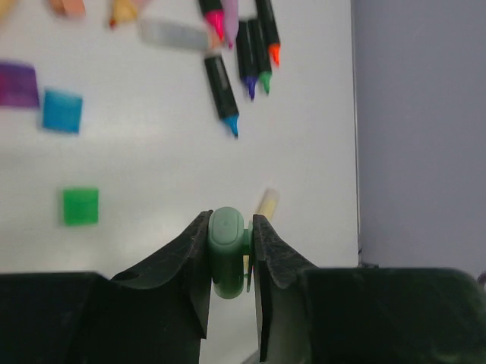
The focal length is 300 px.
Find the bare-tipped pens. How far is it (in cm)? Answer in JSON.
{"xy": [227, 95], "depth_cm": 33.5}
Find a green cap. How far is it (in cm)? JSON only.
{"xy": [227, 227], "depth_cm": 12.3}
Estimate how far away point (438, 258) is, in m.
0.633
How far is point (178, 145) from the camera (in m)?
0.310
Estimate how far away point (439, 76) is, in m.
0.563
